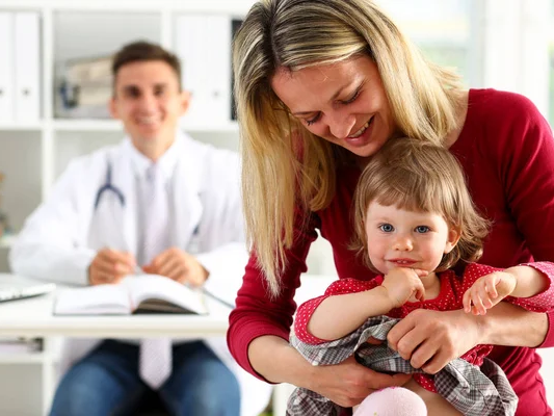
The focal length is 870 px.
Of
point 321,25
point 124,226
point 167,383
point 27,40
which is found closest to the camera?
point 321,25

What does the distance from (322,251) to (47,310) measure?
3.54 feet

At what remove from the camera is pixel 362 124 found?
4.29 feet

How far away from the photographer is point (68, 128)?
346 centimetres

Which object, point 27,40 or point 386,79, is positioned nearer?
point 386,79

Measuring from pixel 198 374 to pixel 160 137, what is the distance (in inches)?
37.8

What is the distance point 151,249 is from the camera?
2888 millimetres

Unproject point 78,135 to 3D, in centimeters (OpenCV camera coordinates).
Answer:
(-87, -32, 378)

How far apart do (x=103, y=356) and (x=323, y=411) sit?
1114mm

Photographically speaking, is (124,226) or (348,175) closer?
(348,175)

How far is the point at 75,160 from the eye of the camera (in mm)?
2987

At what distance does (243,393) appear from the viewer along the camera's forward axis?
2.30 m

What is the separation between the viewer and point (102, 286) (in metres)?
2.28

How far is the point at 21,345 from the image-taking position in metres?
3.57

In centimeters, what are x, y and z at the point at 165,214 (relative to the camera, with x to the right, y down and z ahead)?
(-37, 2, 290)

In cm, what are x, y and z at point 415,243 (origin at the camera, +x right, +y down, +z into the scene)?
(20, 5, 124)

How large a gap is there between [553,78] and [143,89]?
181cm

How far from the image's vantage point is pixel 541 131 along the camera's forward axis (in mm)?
1345

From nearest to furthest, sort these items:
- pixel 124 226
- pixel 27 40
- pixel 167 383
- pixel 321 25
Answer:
1. pixel 321 25
2. pixel 167 383
3. pixel 124 226
4. pixel 27 40

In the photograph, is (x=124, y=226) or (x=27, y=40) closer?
(x=124, y=226)

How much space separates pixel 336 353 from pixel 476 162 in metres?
0.37

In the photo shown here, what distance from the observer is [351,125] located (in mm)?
1280

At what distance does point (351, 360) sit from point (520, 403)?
32 cm
